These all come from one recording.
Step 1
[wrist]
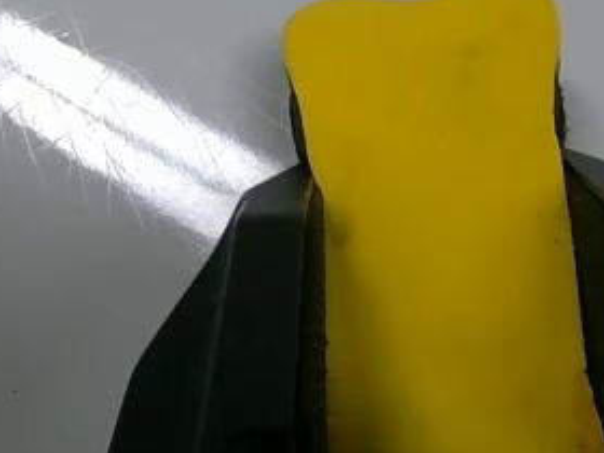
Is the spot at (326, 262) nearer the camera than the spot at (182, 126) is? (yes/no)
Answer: yes
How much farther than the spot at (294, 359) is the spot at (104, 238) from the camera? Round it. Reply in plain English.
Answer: Looks like 5 cm.
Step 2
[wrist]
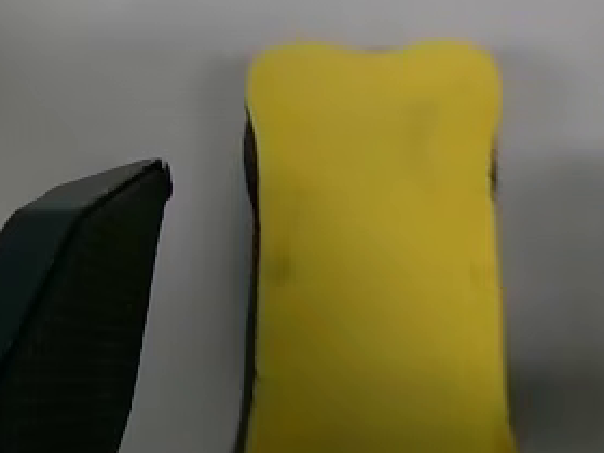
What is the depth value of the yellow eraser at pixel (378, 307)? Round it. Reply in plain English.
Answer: About 10 cm.
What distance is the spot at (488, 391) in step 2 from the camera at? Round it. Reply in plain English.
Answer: It's roughly 10 cm from the lens.
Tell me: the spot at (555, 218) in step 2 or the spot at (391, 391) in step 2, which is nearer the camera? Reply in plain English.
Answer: The spot at (391, 391) in step 2 is closer.
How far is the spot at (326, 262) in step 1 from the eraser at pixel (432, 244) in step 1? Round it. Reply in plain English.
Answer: ~1 cm
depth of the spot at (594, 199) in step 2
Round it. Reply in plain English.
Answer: Its depth is about 12 cm.
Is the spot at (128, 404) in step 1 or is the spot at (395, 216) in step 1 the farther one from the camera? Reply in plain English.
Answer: The spot at (395, 216) in step 1, it's more distant.
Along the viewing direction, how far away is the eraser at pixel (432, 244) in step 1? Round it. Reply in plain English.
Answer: The camera is 9 cm from the eraser at pixel (432, 244) in step 1.
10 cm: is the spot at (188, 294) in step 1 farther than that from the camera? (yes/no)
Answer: no
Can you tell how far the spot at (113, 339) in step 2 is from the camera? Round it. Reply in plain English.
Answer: It's 9 cm away.
